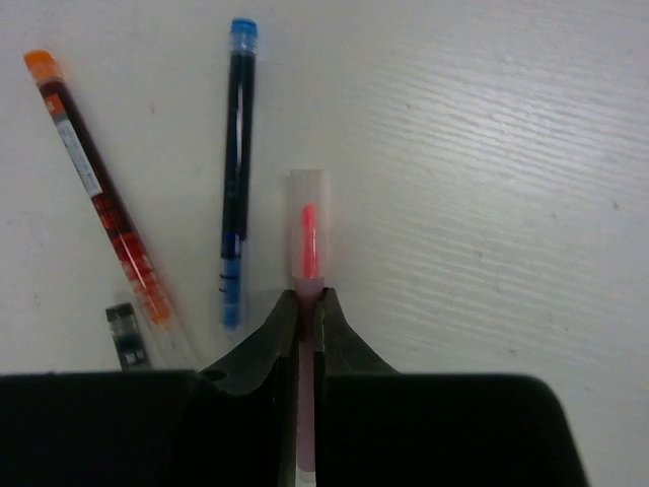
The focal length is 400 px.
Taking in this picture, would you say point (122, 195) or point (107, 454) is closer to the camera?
point (107, 454)

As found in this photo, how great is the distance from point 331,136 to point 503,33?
70 mm

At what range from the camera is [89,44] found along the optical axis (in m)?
0.152

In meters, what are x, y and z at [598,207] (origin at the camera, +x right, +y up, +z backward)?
(0.097, 0.014, -0.142)

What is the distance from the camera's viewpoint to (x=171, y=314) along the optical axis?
159 mm

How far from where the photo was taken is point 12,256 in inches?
6.44

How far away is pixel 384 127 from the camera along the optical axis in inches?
5.71

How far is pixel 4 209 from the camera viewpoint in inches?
6.37

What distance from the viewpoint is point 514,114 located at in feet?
0.462

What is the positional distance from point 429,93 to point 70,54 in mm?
137

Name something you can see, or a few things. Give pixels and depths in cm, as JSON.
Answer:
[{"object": "highlighter", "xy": [308, 228], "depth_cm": 15.0}, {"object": "blue pen", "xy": [236, 172], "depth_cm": 14.6}, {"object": "orange-capped pen", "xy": [96, 193], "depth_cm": 15.0}]

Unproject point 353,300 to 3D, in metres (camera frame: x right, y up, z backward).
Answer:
(0.010, -0.021, -0.152)

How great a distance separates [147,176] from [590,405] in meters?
0.190

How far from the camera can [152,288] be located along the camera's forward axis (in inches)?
6.10

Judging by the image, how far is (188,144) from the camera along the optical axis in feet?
0.499

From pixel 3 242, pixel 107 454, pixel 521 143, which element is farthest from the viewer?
pixel 3 242

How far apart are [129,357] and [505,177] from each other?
0.159m

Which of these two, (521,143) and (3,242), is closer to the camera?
(521,143)
